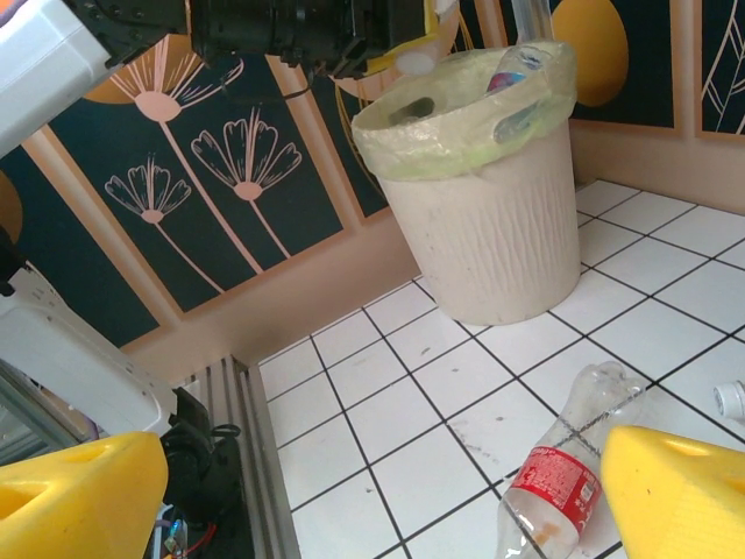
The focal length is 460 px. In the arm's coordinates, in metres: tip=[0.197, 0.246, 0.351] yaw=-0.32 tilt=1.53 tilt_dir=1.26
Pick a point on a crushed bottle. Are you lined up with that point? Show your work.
Crushed bottle: at (559, 467)
Spot straight below the gripper: below the image
Error right in the image ≈ 0.060 m
Error up in the image ≈ 0.186 m
Image right, in the arm's axes = (cos(yaw), sin(yaw)) = (cos(-0.32), sin(-0.32)) = (0.949, -0.315)
Image up, in the arm's axes = (-sin(yaw), cos(yaw)) = (0.315, 0.949)
Move = error right × image right + error up × image up = 0.060 × (0.949, -0.315) + 0.186 × (0.315, 0.949) = (0.116, 0.158) m
Target = tip + move = (0.197, 0.246) + (0.116, 0.158) = (0.313, 0.404) m
Length of the move = √(0.116² + 0.158²) = 0.196 m
Lined up (within 0.02 m)? 0.196 ≥ 0.02, so no
